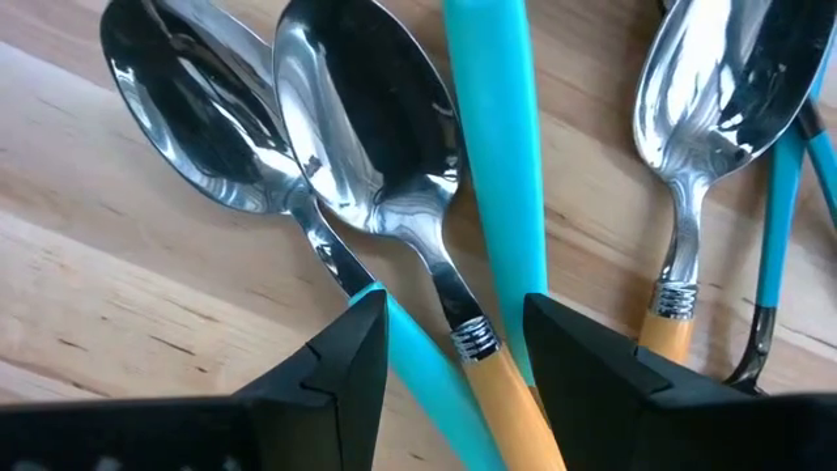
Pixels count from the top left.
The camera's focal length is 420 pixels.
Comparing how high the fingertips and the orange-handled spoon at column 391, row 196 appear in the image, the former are lower.
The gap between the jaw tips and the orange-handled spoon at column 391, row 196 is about 3 cm.
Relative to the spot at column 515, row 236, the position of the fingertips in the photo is lower.
